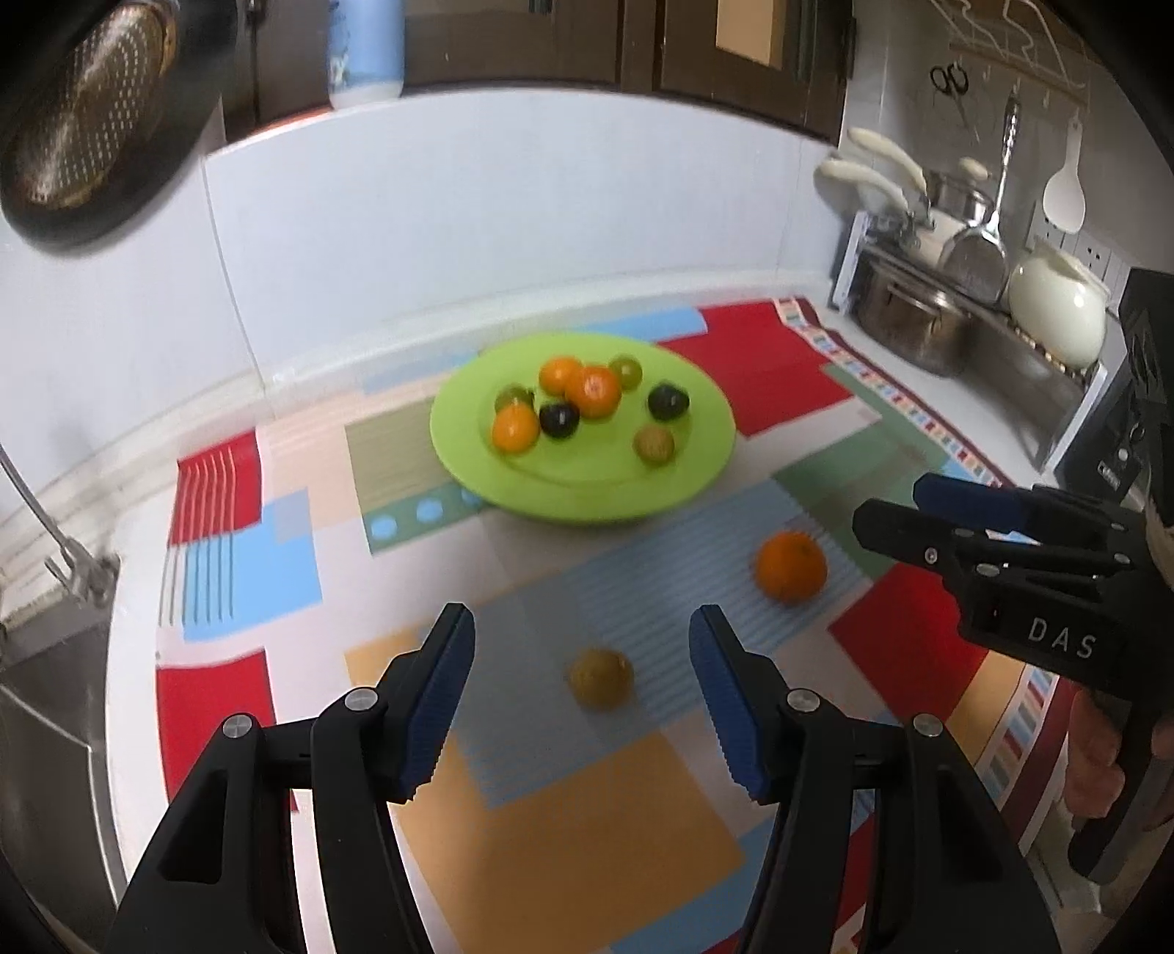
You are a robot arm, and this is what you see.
Q1. Find the distance between the small yellow-brown fruit and the camera. Report lengths in millimeters.
A1. about 181 mm

Q2. What does the small yellow-brown fruit measure across? Report lengths in millimeters.
A2. about 29 mm

